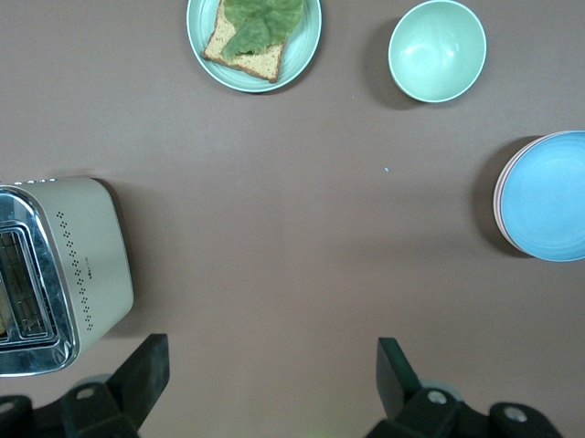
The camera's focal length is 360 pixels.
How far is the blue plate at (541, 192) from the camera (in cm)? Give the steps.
Real size ≈ 18.1 cm
Opposite edges: (540, 140), (540, 257)
Apparent size = 257 − 140 = 117 px
Depth = focal length × real size ÷ apparent size = 360 × 18.1 ÷ 117 = 55.7 cm
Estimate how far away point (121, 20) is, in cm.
54.1
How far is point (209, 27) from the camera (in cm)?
52.9
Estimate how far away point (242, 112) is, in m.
0.561
